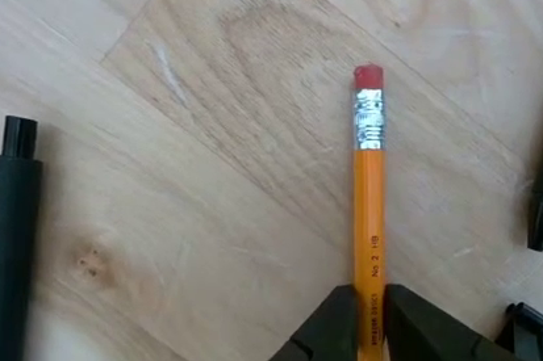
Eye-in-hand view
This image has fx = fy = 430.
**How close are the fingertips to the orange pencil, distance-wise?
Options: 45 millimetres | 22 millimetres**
45 millimetres

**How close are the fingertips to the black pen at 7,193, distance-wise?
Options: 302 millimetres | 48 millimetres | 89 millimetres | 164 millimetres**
89 millimetres

